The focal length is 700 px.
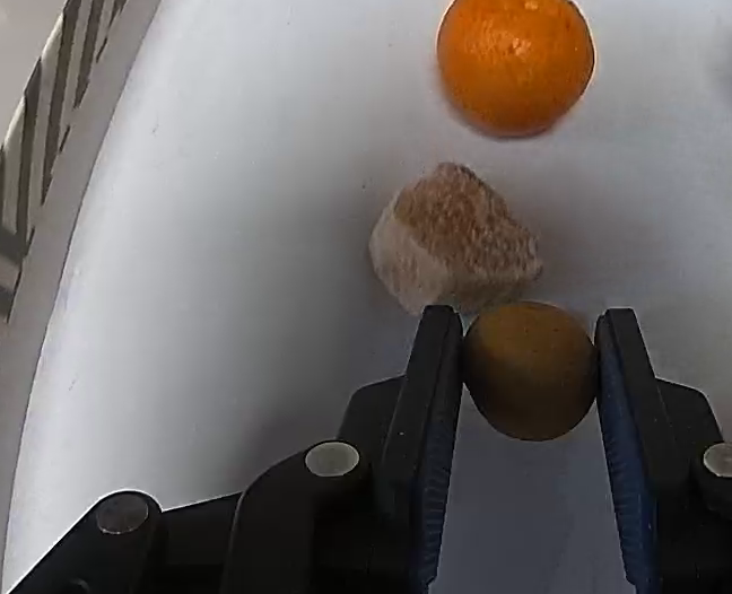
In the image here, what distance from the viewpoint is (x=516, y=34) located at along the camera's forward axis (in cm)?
12.6

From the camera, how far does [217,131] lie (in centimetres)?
15.3

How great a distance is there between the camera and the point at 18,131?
115mm

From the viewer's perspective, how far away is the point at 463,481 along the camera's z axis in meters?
0.14

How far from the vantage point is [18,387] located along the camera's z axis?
5.24 inches

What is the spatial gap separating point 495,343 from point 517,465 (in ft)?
0.12

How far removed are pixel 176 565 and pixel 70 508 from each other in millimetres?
73

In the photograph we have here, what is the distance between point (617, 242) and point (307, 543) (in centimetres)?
10.4

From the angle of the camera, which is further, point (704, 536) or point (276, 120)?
point (276, 120)

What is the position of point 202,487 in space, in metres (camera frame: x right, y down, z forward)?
(-0.034, 0.039, 0.138)

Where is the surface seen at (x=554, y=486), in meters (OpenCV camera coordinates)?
(0.037, 0.040, 0.137)

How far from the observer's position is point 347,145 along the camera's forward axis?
0.15 m

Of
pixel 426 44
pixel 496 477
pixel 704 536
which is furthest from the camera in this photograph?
pixel 426 44

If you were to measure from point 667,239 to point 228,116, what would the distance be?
0.10 m

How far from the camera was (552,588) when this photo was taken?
0.433ft

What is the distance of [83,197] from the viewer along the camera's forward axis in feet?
0.48

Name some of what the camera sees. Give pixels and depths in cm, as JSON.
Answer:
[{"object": "tan chunk", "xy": [453, 237], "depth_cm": 12.8}, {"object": "brown kiwi", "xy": [530, 368], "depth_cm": 11.1}]

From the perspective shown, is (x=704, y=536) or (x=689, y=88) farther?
(x=689, y=88)
